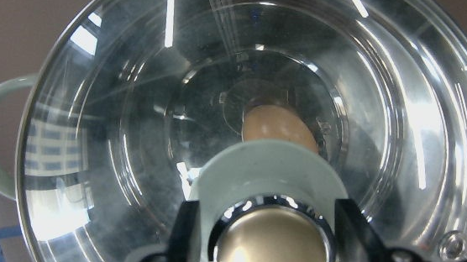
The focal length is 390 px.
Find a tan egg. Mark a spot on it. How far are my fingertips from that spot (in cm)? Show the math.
Where the fingertips would meet: pixel (266, 220), depth: about 16.0 cm
Tan egg: pixel (265, 121), depth: about 27.0 cm
Ahead = object depth - fingertip depth = 27.0 - 16.0 = 11.0 cm
Right of the fingertips: about 0.7 cm
Down from the fingertips: about -2.8 cm
Straight-line distance = sqrt(ahead^2 + right^2 + down^2) = sqrt(11.0^2 + 0.7^2 + (-2.8)^2) = 11.4 cm
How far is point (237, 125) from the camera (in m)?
0.287
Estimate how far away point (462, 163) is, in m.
0.200
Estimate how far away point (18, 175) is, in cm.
18.9
